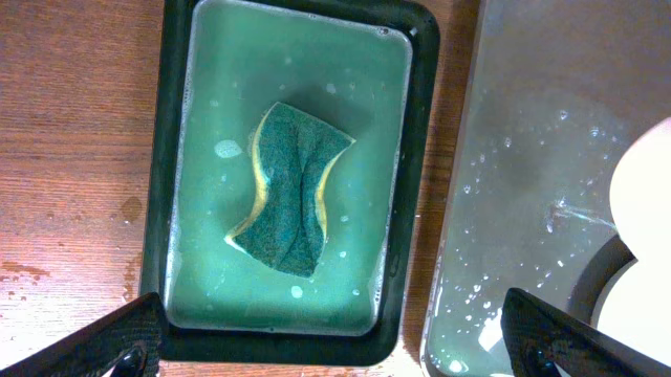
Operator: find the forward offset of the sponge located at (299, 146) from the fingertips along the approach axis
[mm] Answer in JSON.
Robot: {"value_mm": 173}
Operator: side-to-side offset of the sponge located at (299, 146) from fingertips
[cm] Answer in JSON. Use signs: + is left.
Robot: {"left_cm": 2.9}
